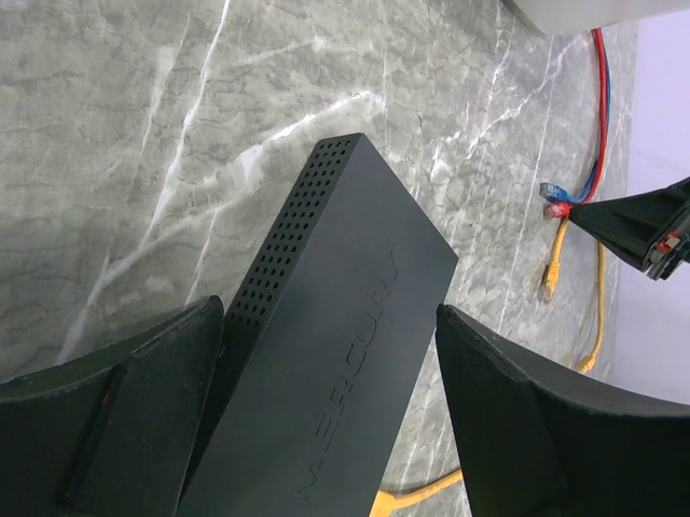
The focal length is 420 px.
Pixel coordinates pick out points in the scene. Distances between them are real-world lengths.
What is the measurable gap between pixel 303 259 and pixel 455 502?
0.249 metres

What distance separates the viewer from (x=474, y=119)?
0.287 metres

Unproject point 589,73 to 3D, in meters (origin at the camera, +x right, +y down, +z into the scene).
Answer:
(0.283, -0.216, 0.480)

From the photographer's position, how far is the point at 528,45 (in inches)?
13.70

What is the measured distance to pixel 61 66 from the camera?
11.5 centimetres

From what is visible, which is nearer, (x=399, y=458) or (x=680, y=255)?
(x=399, y=458)

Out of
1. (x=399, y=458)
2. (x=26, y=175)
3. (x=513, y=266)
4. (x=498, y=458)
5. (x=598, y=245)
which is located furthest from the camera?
(x=598, y=245)

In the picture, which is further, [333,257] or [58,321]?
[333,257]

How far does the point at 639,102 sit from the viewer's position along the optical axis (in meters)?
0.685

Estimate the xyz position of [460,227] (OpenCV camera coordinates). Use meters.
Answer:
(0.078, -0.022, 0.281)

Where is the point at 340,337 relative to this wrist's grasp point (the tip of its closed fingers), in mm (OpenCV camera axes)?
(5, 12, 16)

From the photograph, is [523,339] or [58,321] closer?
[58,321]

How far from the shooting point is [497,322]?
33.4 centimetres

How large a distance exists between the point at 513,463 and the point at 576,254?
0.468 meters

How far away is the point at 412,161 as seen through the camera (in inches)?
9.34

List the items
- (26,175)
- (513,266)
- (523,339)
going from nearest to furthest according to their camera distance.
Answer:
1. (26,175)
2. (513,266)
3. (523,339)

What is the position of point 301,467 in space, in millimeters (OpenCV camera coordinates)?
(-15, 76, 154)

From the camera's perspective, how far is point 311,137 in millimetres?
182

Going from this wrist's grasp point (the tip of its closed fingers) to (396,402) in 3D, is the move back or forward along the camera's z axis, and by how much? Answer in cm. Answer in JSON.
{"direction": "forward", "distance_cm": 4.7}

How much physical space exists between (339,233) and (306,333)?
0.130 ft

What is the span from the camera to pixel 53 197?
0.378 feet

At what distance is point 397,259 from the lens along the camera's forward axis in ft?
0.620

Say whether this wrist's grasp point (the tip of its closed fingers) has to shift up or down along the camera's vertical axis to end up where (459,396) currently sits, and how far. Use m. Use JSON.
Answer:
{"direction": "down", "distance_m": 0.020}

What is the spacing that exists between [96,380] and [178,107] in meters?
0.097

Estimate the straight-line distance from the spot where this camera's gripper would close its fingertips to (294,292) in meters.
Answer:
0.013

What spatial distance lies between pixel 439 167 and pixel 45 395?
9.16 inches

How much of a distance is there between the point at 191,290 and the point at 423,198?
149 millimetres
